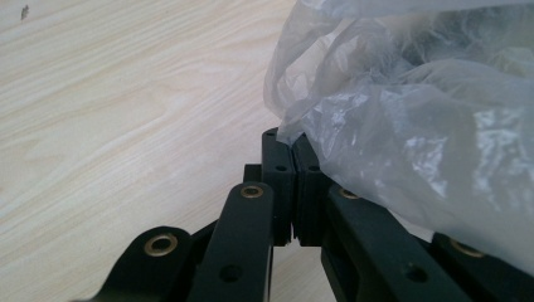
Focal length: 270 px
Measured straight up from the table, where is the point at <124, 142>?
About 0 mm.

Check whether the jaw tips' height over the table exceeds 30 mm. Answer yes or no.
Yes.

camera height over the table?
About 168 mm.

